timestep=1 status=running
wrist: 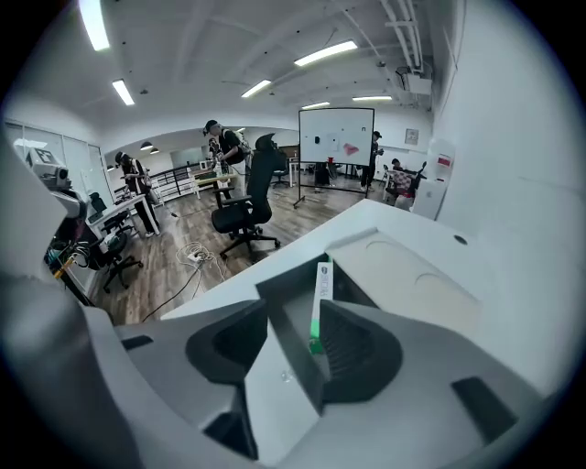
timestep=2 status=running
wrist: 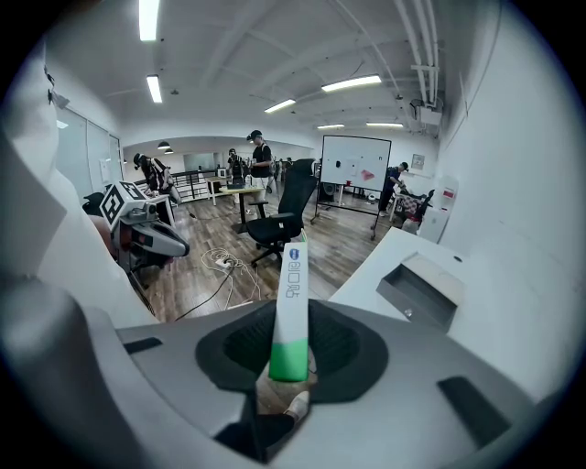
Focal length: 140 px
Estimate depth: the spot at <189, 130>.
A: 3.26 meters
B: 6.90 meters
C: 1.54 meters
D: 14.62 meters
A
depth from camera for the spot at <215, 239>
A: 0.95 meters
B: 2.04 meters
B
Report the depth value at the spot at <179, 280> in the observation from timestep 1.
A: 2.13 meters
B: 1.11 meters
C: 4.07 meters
B
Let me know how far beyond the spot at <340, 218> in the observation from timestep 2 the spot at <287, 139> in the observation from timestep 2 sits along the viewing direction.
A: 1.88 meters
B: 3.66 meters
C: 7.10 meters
A
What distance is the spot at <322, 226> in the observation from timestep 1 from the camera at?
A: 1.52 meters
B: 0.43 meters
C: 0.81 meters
B
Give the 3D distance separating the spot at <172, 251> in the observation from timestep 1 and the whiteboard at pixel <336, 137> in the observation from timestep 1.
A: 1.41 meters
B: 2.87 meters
B
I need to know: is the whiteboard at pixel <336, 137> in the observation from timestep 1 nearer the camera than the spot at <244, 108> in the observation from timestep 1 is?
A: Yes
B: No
A
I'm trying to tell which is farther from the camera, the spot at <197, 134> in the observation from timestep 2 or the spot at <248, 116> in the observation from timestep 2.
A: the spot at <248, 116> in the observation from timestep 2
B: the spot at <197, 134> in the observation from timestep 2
A
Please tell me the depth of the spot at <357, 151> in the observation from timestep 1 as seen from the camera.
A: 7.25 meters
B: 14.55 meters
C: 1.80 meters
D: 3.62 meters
C
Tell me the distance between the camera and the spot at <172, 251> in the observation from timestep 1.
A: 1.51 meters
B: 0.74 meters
A
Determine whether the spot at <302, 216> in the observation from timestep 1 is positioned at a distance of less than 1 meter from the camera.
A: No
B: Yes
A
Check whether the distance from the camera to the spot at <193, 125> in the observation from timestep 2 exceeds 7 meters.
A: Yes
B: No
B
